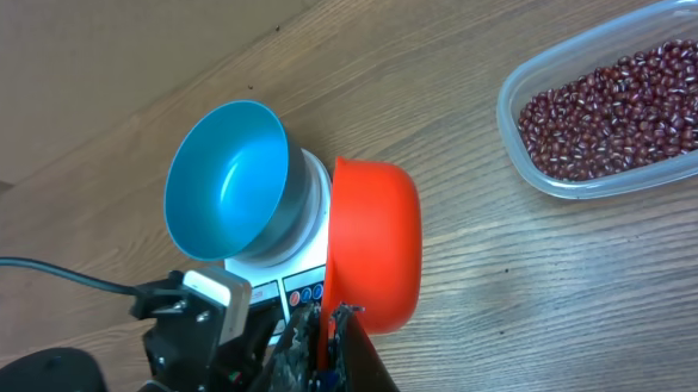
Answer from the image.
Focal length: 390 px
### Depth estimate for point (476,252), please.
about 35.2 cm

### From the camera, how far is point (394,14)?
about 47.2 cm

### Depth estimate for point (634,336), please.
about 28.7 cm

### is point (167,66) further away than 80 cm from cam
no

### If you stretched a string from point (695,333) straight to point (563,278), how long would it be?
about 8.2 cm

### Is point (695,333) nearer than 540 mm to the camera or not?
yes

